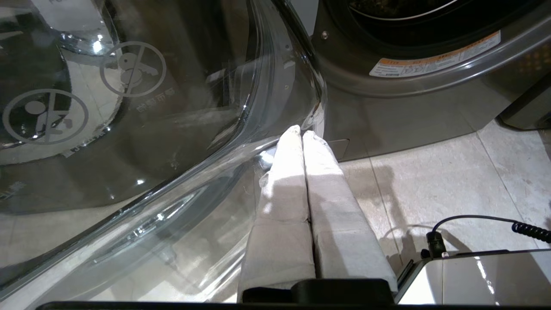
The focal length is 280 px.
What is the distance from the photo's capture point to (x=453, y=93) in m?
0.574

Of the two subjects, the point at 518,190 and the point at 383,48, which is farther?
the point at 518,190

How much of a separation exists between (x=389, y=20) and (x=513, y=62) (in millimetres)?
248

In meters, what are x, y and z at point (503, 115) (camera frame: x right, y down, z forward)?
(0.665, -0.118, 0.801)

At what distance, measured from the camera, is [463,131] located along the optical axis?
0.772 metres

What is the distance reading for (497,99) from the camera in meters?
0.645

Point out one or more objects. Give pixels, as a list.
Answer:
- open door [128, 128]

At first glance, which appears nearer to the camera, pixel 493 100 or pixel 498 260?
pixel 498 260

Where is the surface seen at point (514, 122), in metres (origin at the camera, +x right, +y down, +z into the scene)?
(0.682, -0.096, 0.783)

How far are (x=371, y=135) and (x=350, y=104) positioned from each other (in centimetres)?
16.1

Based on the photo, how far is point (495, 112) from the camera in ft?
2.342

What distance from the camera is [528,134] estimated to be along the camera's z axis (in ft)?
2.640

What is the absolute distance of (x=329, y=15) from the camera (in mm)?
405

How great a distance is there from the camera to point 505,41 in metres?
0.510

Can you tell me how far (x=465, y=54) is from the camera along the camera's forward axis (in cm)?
52.4

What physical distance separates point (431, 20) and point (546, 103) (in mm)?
446

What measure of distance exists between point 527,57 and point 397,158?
1.170 feet
